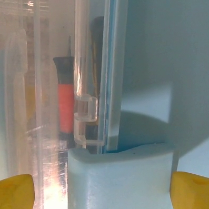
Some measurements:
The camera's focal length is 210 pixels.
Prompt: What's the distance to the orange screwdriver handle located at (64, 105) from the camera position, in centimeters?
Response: It's roughly 9.1 cm from the lens.

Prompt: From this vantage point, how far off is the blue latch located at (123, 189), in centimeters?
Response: Estimated at 8.3 cm.

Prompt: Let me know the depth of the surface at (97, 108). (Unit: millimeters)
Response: Maybe 85 mm.

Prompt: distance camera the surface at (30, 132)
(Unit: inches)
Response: Approximately 3.9 in.

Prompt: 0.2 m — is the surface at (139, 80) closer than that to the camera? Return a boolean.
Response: true

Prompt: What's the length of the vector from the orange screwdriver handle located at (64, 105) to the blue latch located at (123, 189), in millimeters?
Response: 43 mm or so.

